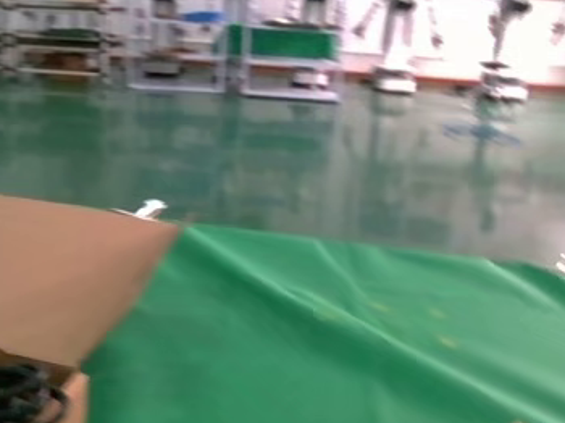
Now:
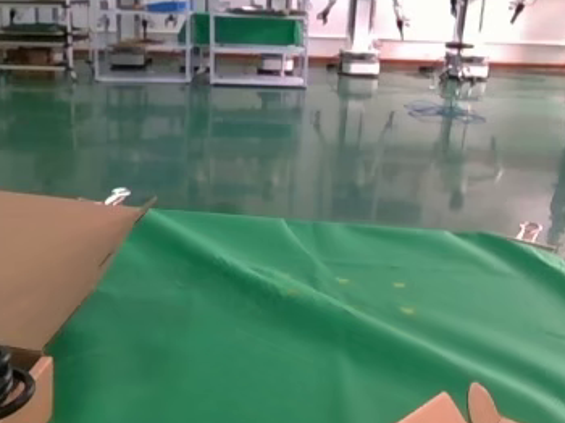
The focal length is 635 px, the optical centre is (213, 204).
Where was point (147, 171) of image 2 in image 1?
[176, 181]
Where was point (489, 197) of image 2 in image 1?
[522, 221]
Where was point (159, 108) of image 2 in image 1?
[189, 118]
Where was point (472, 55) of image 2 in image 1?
[509, 76]
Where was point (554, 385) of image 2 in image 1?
out of view
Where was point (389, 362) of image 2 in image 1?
[428, 395]
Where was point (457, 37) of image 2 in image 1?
[494, 57]
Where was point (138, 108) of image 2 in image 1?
[169, 117]
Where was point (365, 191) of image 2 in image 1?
[394, 209]
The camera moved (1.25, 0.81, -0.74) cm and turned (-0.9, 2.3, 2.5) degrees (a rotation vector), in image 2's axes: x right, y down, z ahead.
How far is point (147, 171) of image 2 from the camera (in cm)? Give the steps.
Match in image 1: (176, 181)
Lens distortion: small
With the camera's turn undone = (176, 181) rotated by (0.9, -2.3, -2.5) degrees = (149, 173)
Shift in x = 149 − 147 = 2 px, too small to triangulate
Depth ≈ 306.8 cm
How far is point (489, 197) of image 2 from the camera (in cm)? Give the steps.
Match in image 1: (522, 221)
Lens distortion: small
With the camera's turn undone = (522, 221) rotated by (0.9, -2.3, -2.5) degrees = (491, 198)
Shift in x = 491 − 489 = 2 px, too small to triangulate
Depth ≈ 281.9 cm
